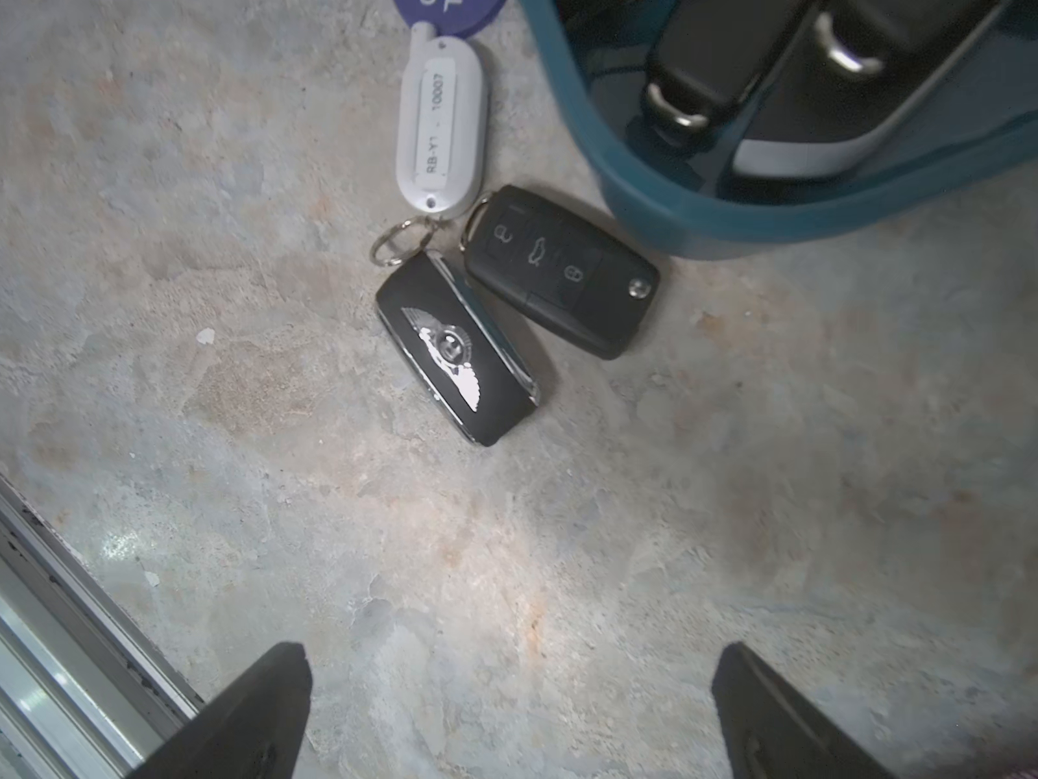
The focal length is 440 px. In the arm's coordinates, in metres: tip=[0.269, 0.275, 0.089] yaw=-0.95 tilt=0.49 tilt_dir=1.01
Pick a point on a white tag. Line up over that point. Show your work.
White tag: pixel (436, 111)
Where the gripper would land: (549, 544)
Error right in the picture ≈ -0.041 m
Error up in the picture ≈ 0.149 m
Picture right, in the arm's axes = (cos(yaw), sin(yaw)) = (cos(-0.95), sin(-0.95)) = (0.582, -0.813)
Picture up, in the arm's axes = (-sin(yaw), cos(yaw)) = (0.813, 0.582)
Move = error right × picture right + error up × picture up = -0.041 × (0.582, -0.813) + 0.149 × (0.813, 0.582) = (0.097, 0.120) m
Target = tip + move = (0.269, 0.275) + (0.097, 0.120) = (0.366, 0.395) m
Length of the move = √(0.097² + 0.120²) = 0.154 m
Already lined up (within 0.02 m)? 0.154 ≥ 0.02, so no
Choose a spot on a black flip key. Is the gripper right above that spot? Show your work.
Black flip key: pixel (574, 280)
Where the gripper would land: (549, 544)
Error right in the picture ≈ 0.009 m
Error up in the picture ≈ 0.090 m
Picture right, in the arm's axes = (cos(yaw), sin(yaw)) = (cos(-0.95), sin(-0.95)) = (0.582, -0.813)
Picture up, in the arm's axes = (-sin(yaw), cos(yaw)) = (0.813, 0.582)
Move = error right × picture right + error up × picture up = 0.009 × (0.582, -0.813) + 0.090 × (0.813, 0.582) = (0.078, 0.045) m
Target = tip + move = (0.269, 0.275) + (0.078, 0.045) = (0.347, 0.320) m
Length of the move = √(0.078² + 0.045²) = 0.090 m
Lined up (within 0.02 m)? 0.090 ≥ 0.02, so no
